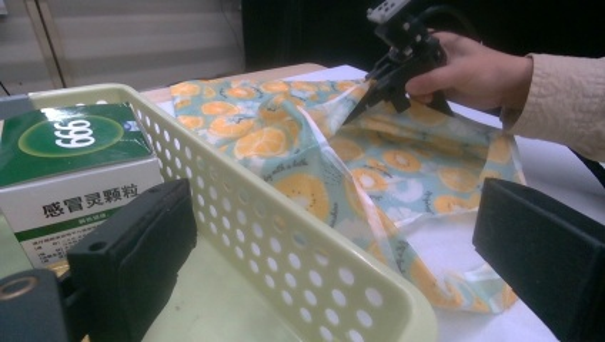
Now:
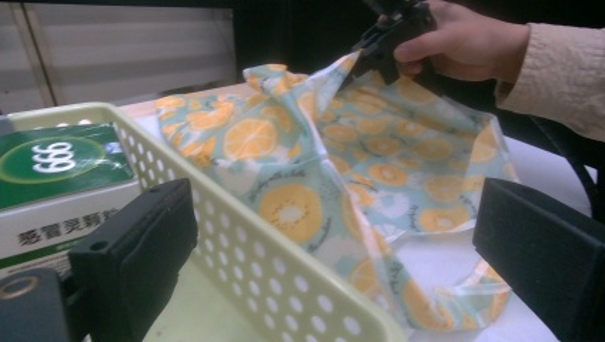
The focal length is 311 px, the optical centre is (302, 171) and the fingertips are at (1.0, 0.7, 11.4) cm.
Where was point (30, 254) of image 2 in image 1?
[53, 227]
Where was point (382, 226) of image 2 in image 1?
[398, 209]
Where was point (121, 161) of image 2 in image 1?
[140, 139]
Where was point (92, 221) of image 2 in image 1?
[112, 196]
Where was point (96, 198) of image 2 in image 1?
[115, 173]
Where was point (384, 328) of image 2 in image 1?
[410, 299]
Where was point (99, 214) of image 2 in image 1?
[118, 189]
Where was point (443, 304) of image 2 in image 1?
[452, 283]
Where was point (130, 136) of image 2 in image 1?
[146, 116]
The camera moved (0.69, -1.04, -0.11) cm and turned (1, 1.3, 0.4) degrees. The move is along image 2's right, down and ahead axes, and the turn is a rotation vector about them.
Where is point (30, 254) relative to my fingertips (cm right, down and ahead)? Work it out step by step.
Same point in image 1: (53, 227)
Lens distortion: small
Without the rotation = (53, 227) rotated by (-1, -1.3, -0.4) degrees = (41, 236)
Shift in y = 236 - 254 = -18 px
Pixels from centre = 236 - 171 = 65 px
Depth = (focal length × move down - pixels from centre × move ahead) / shift = (311 × (-1.04) - 65 × (-0.11)) / (-18) = (-323.44 - (-7.15)) / (-18) = -316.29 / (-18) = 17.6 cm
Right of the camera ≈ -15.6 cm
Down from the camera ≈ 4.8 cm
Offset = (right, down, depth) - fingertips = (-15.6, 4.8, 17.6) - (1.0, 0.7, 11.4) = (-16.6, 4.1, 6.2) cm
If I closed now, would that point be between the fingertips? no
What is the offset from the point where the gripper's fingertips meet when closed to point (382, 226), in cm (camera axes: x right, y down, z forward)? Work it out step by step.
Same point in image 1: (398, 209)
Lens distortion: small, but the parallax is too slight for a reliable depth
Depth by eye ≈ 29.2 cm
Right of the camera = (x - centre x) × depth / focal length = (382 - 302) × 29.2 / 311 = 7.5 cm
Down from the camera = (y - centre y) × depth / focal length = (226 - 171) × 29.2 / 311 = 5.2 cm
Offset = (right, down, depth) - fingertips = (7.5, 5.2, 29.2) - (1.0, 0.7, 11.4) = (6.5, 4.5, 17.8) cm
If I closed now, would that point be between the fingertips? no
